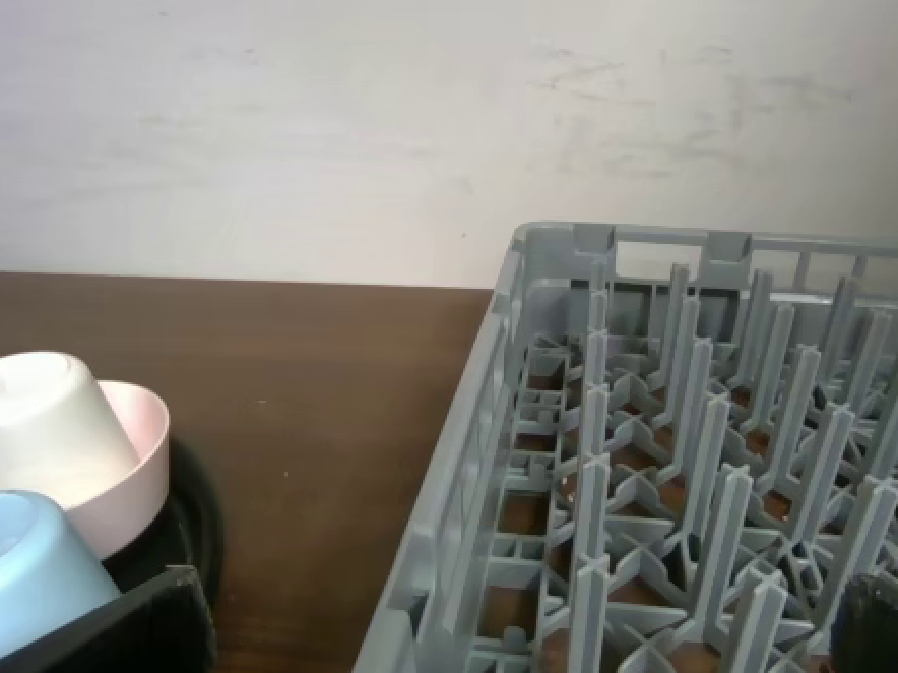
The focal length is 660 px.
Is the tool tip left of the small white cup near 35,436? (Y/N)
N
How far in front of the end effector tip, along its axis, is the small white cup near 35,436? Answer in inches. Just the number.
6.9
